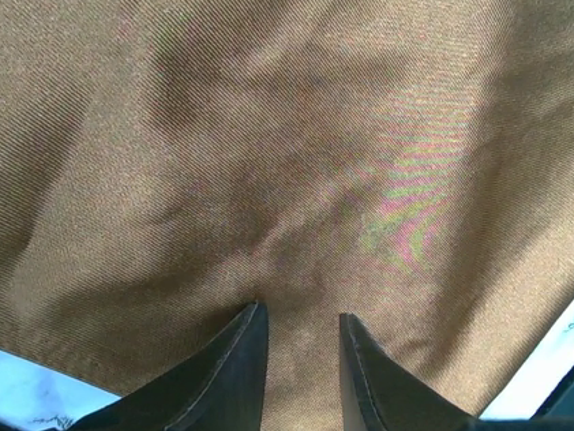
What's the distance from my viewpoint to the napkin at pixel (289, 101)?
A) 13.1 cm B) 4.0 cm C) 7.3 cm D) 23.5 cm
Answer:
A) 13.1 cm
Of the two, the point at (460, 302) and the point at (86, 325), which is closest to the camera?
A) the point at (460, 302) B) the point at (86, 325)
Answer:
B) the point at (86, 325)
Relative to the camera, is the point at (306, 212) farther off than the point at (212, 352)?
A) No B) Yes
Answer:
B) Yes
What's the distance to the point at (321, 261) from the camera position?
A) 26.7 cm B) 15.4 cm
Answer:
B) 15.4 cm
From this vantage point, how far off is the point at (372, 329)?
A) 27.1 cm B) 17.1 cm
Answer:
B) 17.1 cm
